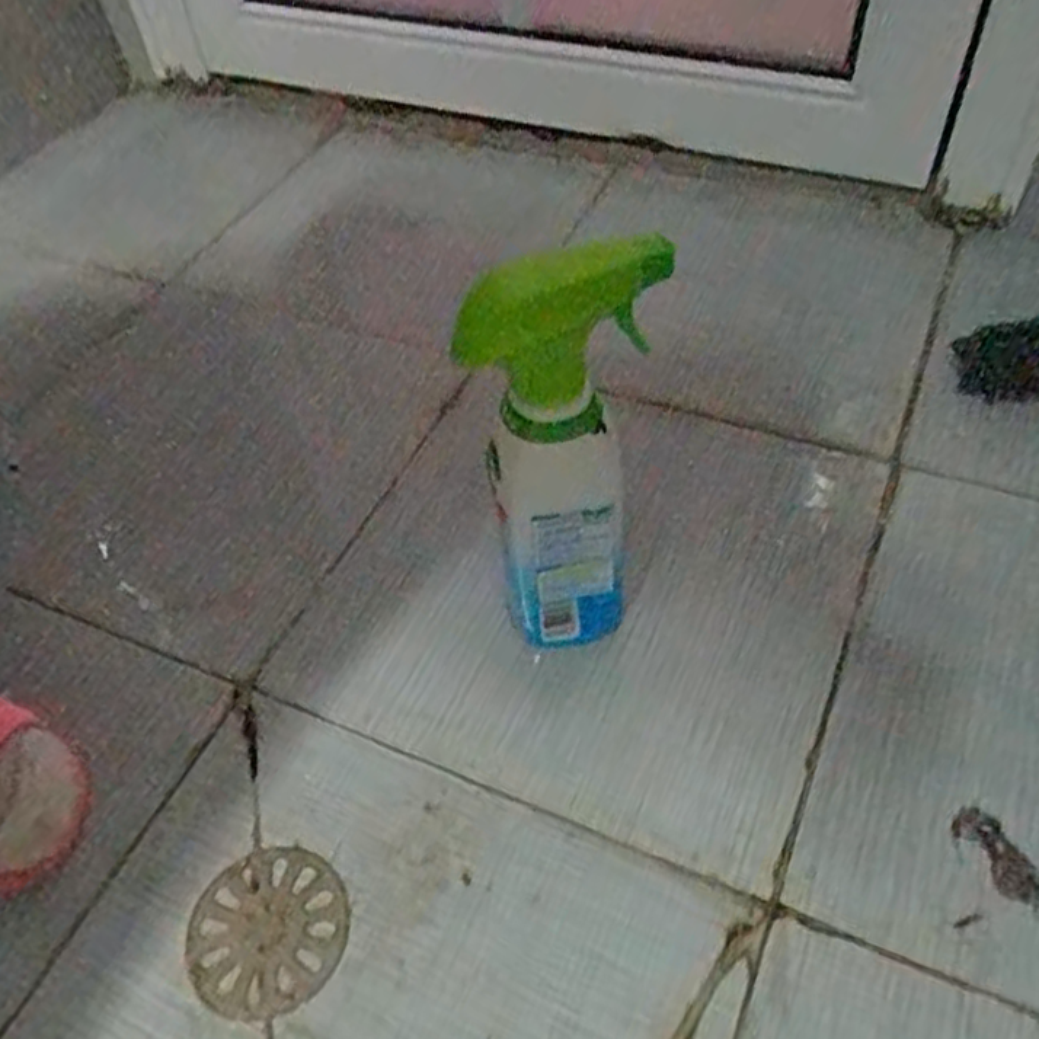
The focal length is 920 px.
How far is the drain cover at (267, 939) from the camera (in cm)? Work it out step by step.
Edge pixels: (265, 846), (265, 1033)
True span ≈ 8.9 cm
Span in the image = 1033 - 846 = 187 px
Distance = focal length × true span / span in the image = 920 × 8.9 / 187 = 43.8 cm
